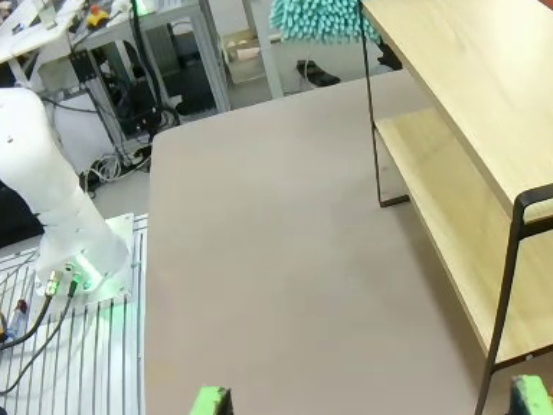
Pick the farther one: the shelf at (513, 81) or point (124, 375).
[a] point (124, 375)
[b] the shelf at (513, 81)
a

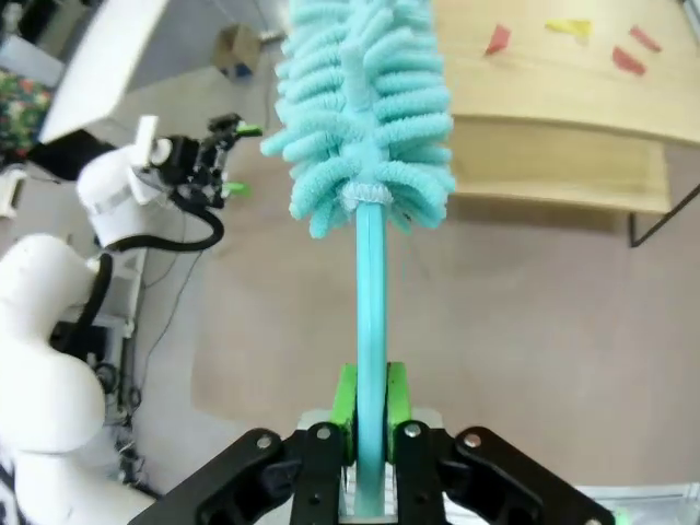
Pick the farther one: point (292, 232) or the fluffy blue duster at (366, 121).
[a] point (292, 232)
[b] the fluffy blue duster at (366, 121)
a

